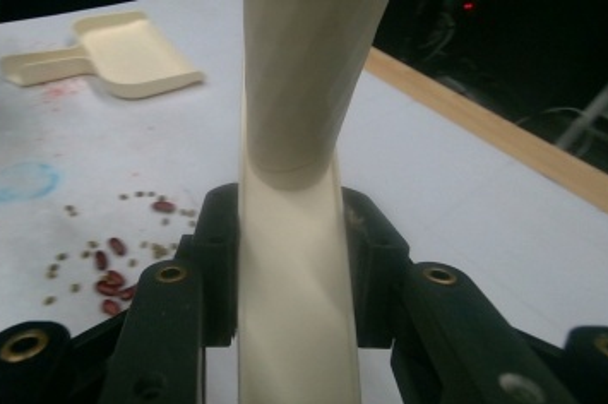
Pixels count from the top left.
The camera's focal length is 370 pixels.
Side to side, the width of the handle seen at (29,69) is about 30 mm.
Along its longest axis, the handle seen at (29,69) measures 84 mm.
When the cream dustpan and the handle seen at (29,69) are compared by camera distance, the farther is the cream dustpan.
